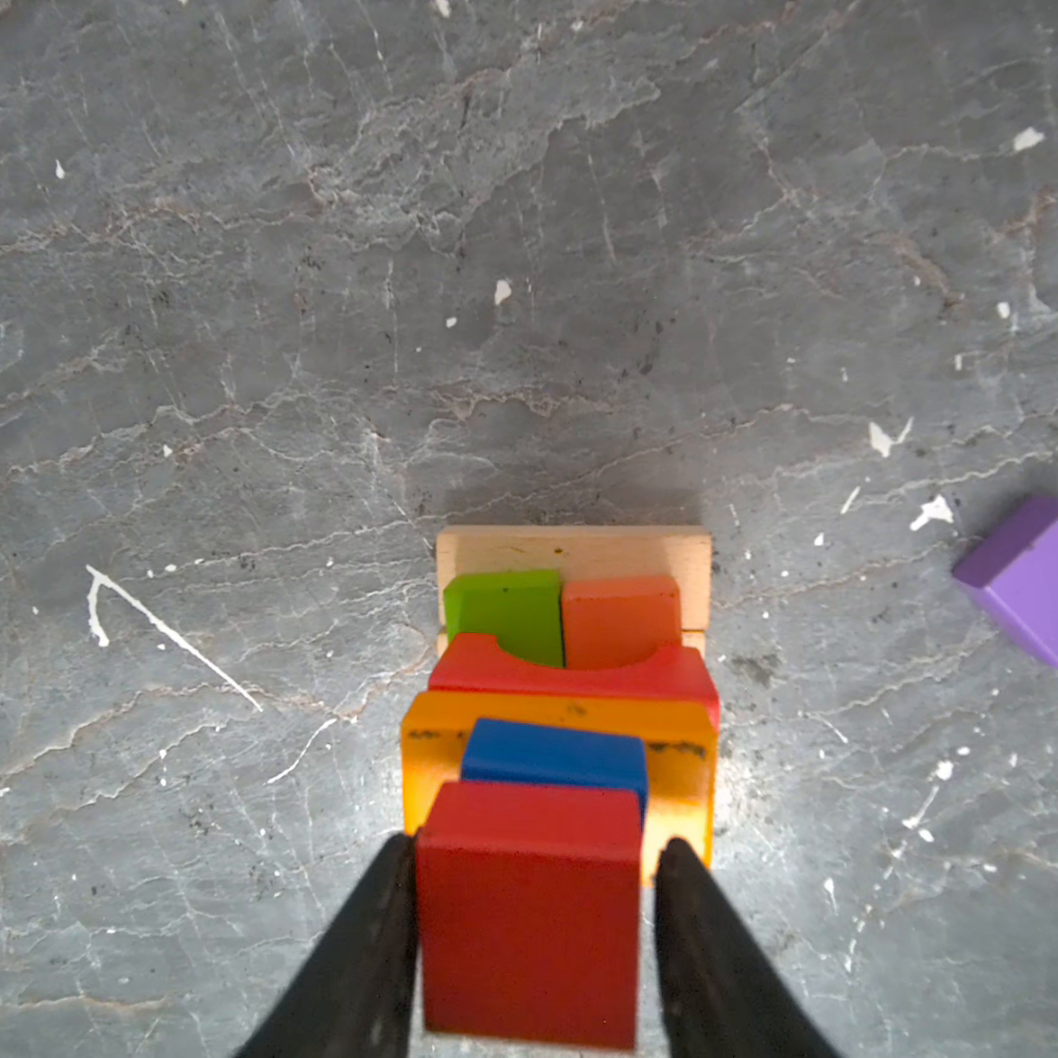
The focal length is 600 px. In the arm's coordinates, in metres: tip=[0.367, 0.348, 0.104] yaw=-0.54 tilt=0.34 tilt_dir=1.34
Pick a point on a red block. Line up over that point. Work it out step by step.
Red block: at (529, 911)
Going straight down, the gripper lands at: (533, 863)
Gap right in the picture ≈ 0.001 m
Gap up in the picture ≈ 0.002 m
Picture right, in the arm's axes = (cos(yaw), sin(yaw)) = (cos(-0.54), sin(-0.54)) = (0.858, -0.514)
Picture up, in the arm's axes = (-sin(yaw), cos(yaw)) = (0.514, 0.858)
Move = gap right * picture right + gap up * picture up = 0.001 * (0.858, -0.514) + 0.002 * (0.514, 0.858) = (0.002, 0.001) m
Goal = tip + move = (0.367, 0.348) + (0.002, 0.001) = (0.369, 0.349) m
Length of the move = sqrt(0.002^2 + 0.001^2) = 0.002 m
Lined up before moving (within 0.02 m)? 0.002 < 0.02, so yes
